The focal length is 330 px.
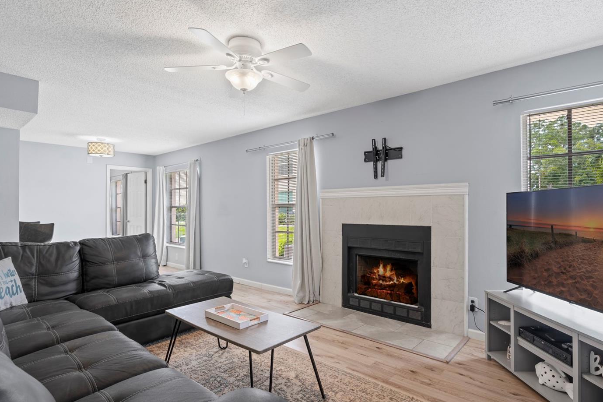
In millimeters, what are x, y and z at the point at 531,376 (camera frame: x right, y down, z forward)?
(1596, 1217, 2233)

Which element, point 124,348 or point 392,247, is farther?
point 392,247

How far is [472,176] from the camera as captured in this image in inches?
126

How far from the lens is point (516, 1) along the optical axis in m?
2.06

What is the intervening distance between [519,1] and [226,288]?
11.4 feet

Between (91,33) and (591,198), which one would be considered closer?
(591,198)

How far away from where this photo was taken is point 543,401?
2.03 meters

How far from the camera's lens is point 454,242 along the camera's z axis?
3.25 meters

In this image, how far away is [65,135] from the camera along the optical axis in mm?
5669

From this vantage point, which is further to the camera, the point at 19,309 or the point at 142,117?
the point at 142,117

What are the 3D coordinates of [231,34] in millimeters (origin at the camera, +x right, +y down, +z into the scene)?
(-502, -1203, 2462)

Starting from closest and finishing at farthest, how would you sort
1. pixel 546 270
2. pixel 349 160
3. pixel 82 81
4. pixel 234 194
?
pixel 546 270
pixel 82 81
pixel 349 160
pixel 234 194

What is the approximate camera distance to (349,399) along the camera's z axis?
2100 millimetres

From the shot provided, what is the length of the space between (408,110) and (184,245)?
17.3 ft

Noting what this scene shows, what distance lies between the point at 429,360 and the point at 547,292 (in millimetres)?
1016

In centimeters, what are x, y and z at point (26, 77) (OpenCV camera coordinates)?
(-265, -119, 332)

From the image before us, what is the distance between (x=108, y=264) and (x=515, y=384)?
351 cm

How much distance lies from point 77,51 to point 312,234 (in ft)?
9.94

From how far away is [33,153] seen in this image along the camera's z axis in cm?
606

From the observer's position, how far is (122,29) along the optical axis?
2.43 m

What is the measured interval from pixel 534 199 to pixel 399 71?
1.59 metres

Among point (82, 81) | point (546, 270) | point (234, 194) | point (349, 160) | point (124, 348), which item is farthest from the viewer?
point (234, 194)

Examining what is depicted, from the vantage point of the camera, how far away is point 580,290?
199cm
